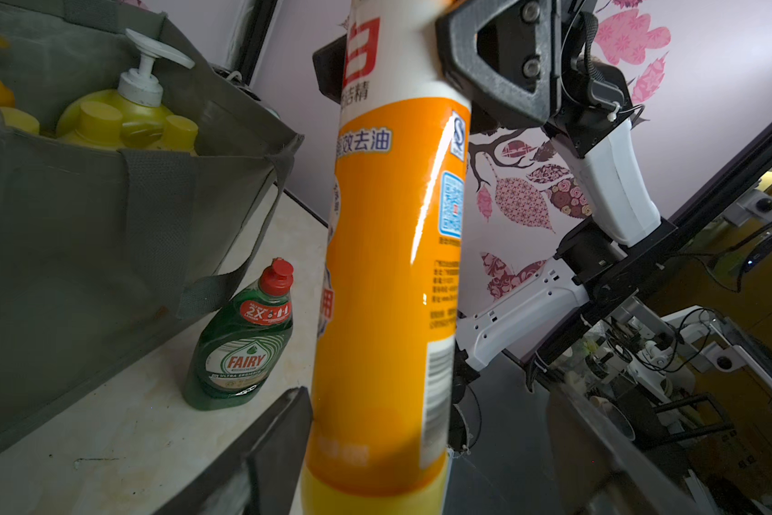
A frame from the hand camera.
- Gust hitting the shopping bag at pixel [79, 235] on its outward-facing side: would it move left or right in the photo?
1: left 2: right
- 2
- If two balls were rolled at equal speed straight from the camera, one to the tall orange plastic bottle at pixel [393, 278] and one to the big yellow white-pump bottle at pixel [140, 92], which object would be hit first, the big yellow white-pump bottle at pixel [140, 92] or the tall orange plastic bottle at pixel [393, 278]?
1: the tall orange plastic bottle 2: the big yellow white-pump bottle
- 1
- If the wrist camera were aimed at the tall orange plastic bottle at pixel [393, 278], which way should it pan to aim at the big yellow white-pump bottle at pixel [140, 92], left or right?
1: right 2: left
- 2
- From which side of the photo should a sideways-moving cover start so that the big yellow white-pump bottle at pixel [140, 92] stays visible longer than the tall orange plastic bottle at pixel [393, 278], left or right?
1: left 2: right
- 2
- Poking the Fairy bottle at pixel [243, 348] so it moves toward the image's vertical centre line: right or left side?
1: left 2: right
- 1
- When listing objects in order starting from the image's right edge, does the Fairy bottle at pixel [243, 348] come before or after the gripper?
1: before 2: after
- 2
